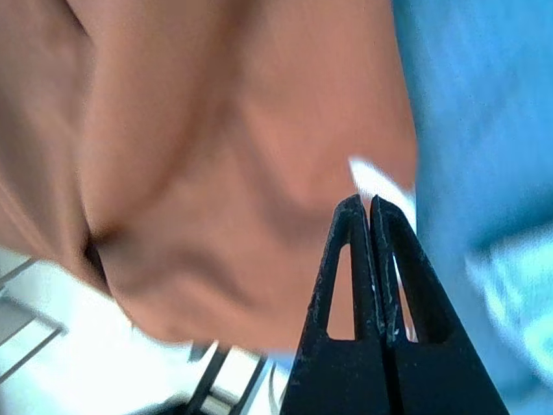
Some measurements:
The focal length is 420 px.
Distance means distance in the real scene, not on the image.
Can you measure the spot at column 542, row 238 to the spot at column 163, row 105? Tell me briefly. About 17.4 cm.
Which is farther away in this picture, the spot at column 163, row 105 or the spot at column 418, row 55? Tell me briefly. It's the spot at column 163, row 105.
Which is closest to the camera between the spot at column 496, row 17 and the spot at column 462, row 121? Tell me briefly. It's the spot at column 496, row 17.
